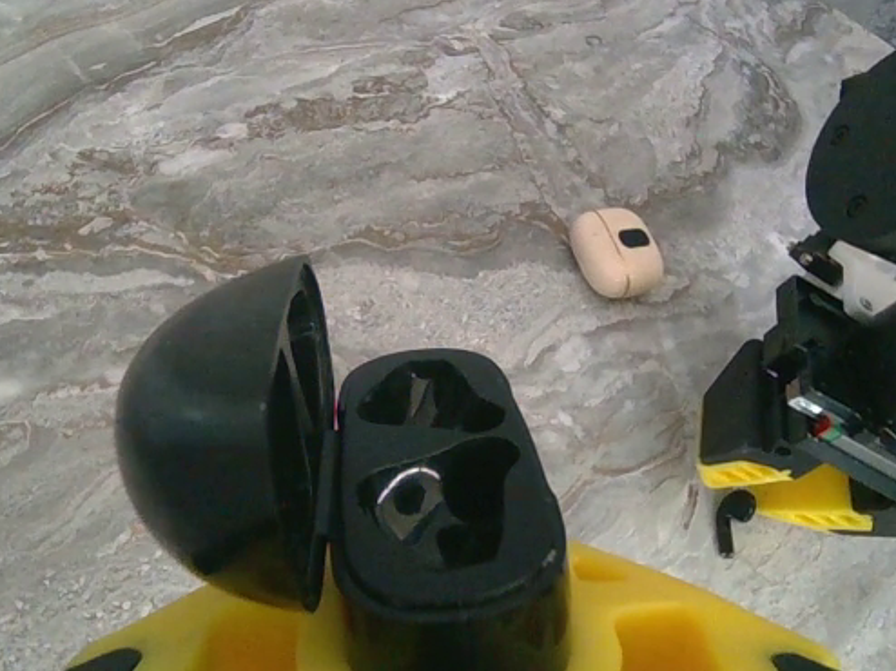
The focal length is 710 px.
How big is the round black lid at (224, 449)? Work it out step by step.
True size ~ 3.0 cm
Edge pixels: (224, 283), (224, 590)
Size in pixels = 590 - 283 = 307 px
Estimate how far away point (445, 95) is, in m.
0.451
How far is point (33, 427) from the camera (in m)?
0.298
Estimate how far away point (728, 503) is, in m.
0.337
